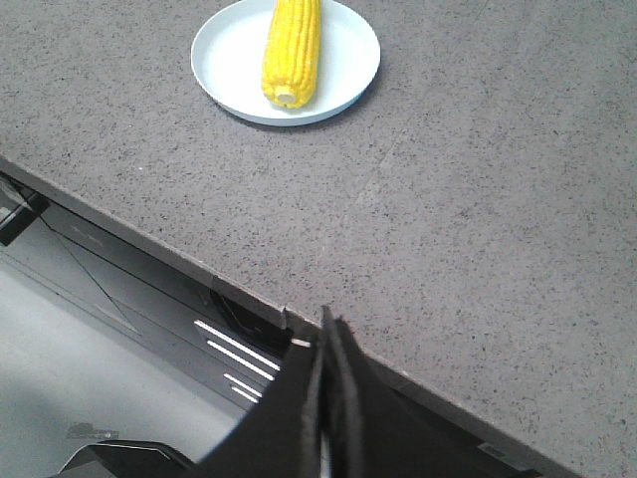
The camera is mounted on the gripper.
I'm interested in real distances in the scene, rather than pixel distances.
how far away is the point at (93, 36) from the point at (104, 48) Answer: 24 millimeters
Compute the norm of the vector from the point at (373, 112) to the point at (408, 358). Answer: 237 millimeters
Now find how far the point at (75, 173) is from the point at (340, 274). Answer: 244 millimeters
Please determine whether the point at (373, 112) is closer to the camera than the point at (340, 274). Answer: No
Check whether the distance from the camera to the point at (104, 48) is below 270 millimeters. Answer: No
I'd like the distance from the camera to the point at (137, 112). Answer: 463 millimeters
From where this photo was taken, how far away is the point at (75, 173)? Answer: 423 millimeters
